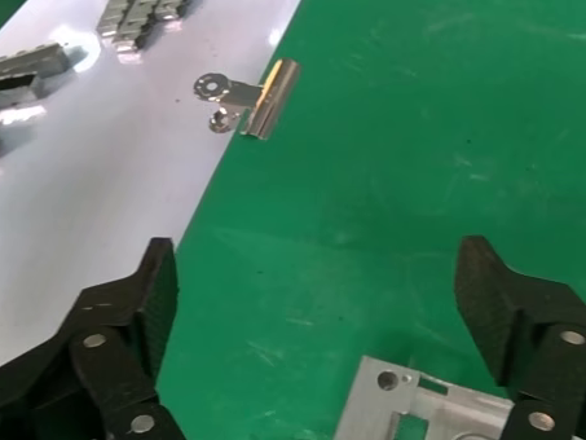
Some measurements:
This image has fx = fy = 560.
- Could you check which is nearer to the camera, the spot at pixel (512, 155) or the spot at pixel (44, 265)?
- the spot at pixel (512, 155)
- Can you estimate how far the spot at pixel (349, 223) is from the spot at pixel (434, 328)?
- 7.4 cm
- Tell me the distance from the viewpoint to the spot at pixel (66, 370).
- 11.1 cm
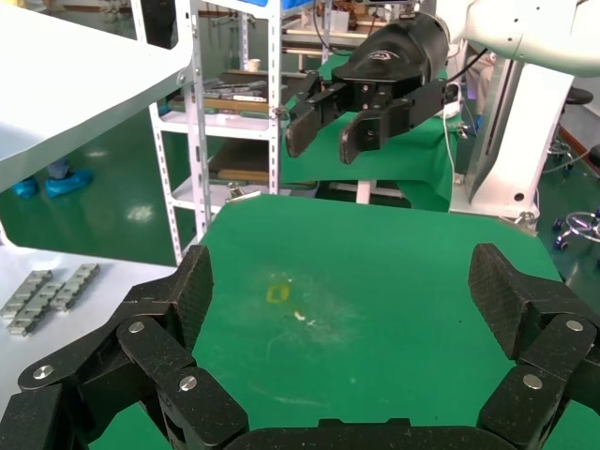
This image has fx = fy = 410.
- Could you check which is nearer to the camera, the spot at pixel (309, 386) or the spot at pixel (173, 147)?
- the spot at pixel (309, 386)
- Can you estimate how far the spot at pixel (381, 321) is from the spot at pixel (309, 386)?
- 14.4 cm
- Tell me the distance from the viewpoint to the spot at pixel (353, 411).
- 43.7 cm
